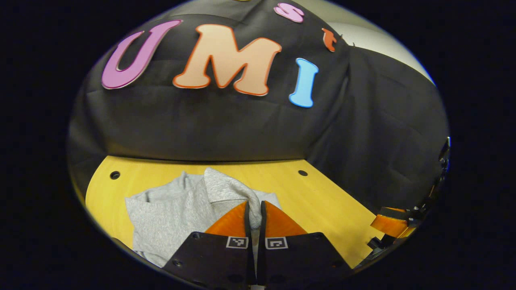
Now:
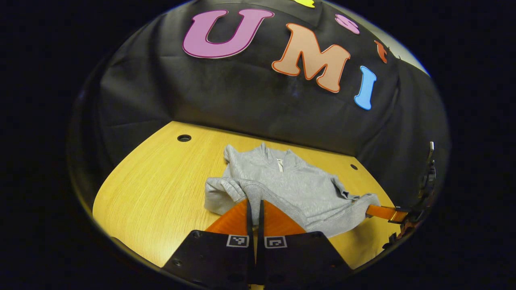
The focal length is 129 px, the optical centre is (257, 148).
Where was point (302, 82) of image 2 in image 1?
[216, 92]
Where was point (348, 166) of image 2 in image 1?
[295, 174]
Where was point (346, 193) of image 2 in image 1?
hidden
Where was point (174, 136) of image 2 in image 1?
[108, 174]
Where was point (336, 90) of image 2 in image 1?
[263, 92]
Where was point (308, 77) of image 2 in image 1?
[221, 85]
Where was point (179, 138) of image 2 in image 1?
[111, 176]
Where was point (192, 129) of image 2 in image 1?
[121, 164]
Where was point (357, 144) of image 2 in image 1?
[304, 146]
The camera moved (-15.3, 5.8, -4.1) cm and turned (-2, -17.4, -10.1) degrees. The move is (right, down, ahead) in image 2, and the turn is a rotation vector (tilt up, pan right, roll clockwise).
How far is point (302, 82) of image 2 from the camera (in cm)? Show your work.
In image 1: (216, 92)
Lens distortion: too large to triangulate
Depth ≈ 40.4 cm
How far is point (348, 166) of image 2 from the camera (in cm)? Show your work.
In image 1: (295, 174)
Lens distortion: too large to triangulate
Depth ≈ 53.0 cm
